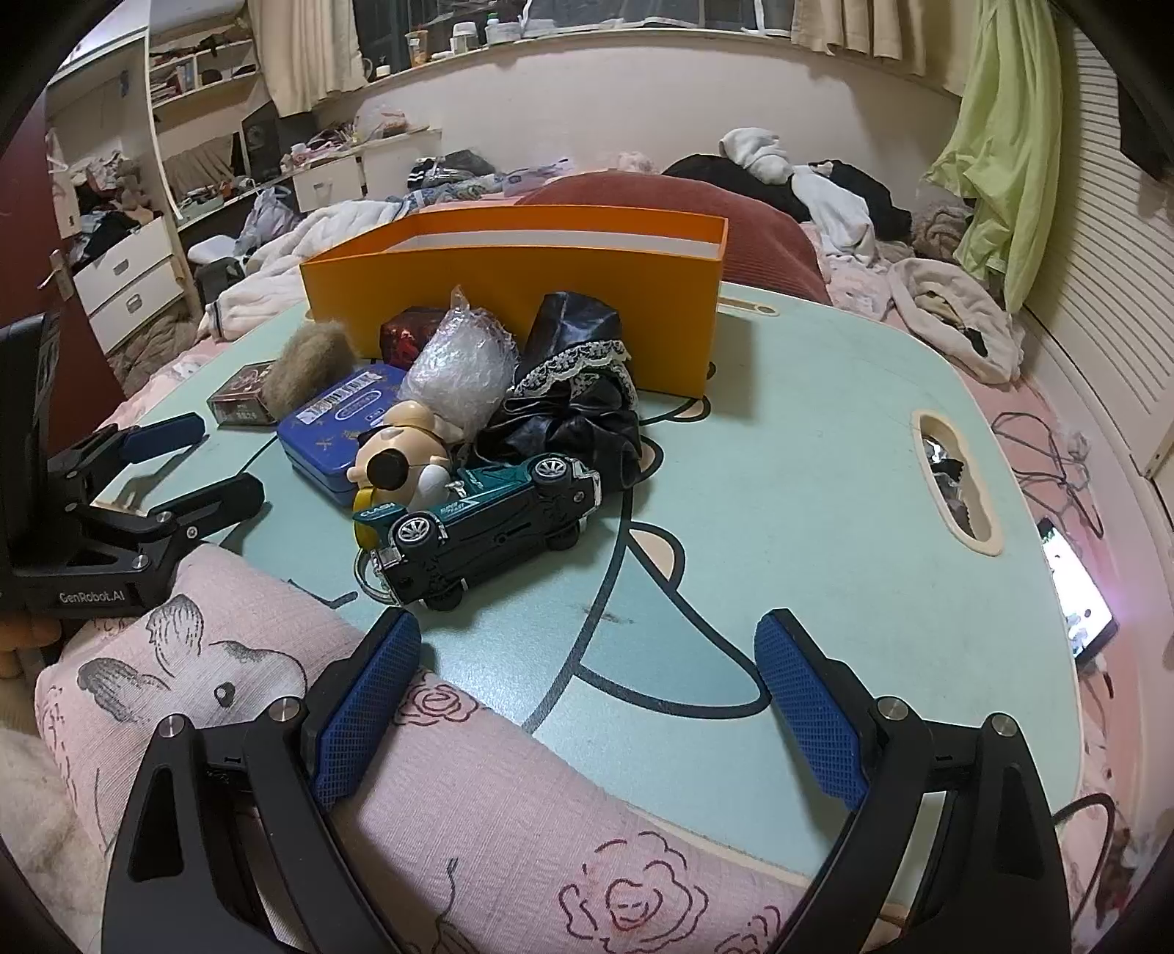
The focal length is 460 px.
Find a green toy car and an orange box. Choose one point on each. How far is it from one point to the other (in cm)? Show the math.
Green toy car: pixel (511, 511), depth ≈ 12.4 cm
Orange box: pixel (654, 263), depth ≈ 15.8 cm
Gap in the image plane ≈ 10.5 cm
Depth gap = 15.8 - 12.4 = 3.4 cm
Total distance = √(gap in the image plane² + depth gap²) = √(10.5² + 3.4²) = 11.0 cm
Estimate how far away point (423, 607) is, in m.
0.128
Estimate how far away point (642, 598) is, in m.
0.130
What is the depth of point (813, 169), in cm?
80.9
